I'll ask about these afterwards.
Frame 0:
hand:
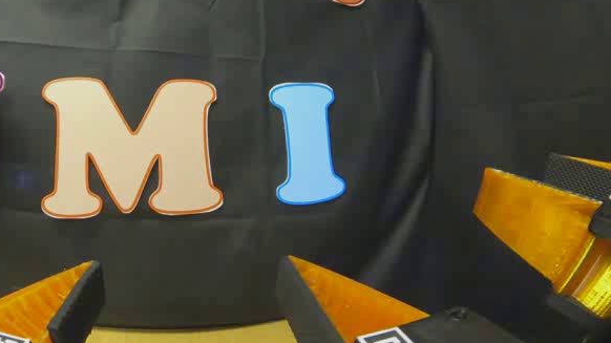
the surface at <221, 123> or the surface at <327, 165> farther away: The surface at <327, 165>
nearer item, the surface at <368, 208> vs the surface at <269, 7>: The surface at <269, 7>
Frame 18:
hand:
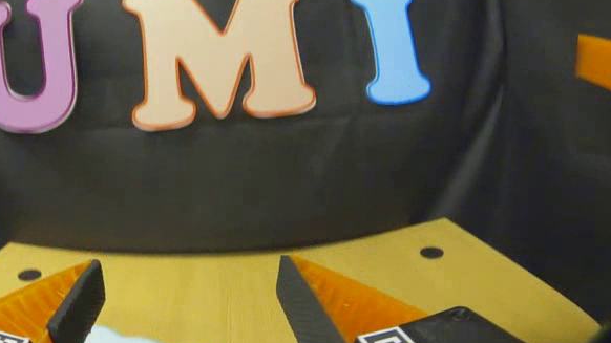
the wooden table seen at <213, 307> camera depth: 52.0 cm
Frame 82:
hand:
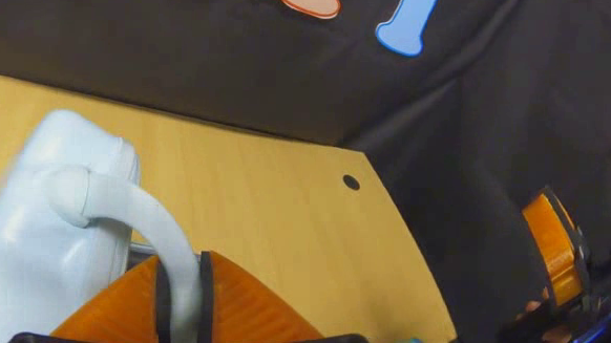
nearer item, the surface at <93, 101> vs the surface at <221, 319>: The surface at <221, 319>
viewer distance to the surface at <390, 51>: 69.5 cm
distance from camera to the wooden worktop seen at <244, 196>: 60.8 cm
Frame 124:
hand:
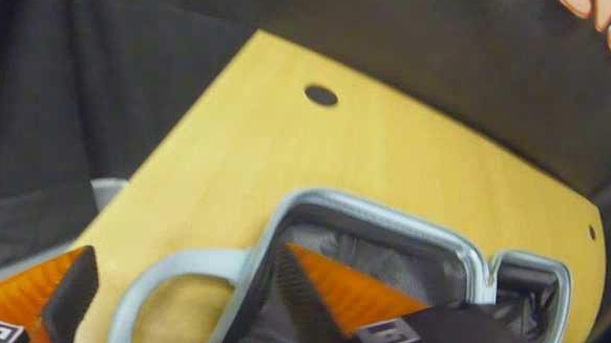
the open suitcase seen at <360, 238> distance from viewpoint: 28.8 cm
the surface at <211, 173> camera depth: 31.5 cm
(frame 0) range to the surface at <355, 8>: 77.0 cm
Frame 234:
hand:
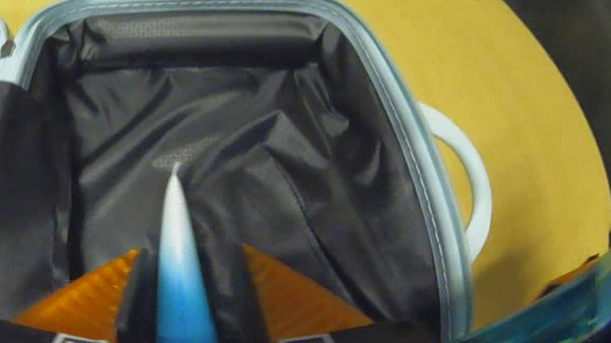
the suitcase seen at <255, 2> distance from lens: 19.9 cm
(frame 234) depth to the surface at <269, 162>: 22.4 cm
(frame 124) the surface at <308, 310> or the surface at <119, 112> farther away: The surface at <119, 112>
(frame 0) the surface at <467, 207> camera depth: 77.8 cm
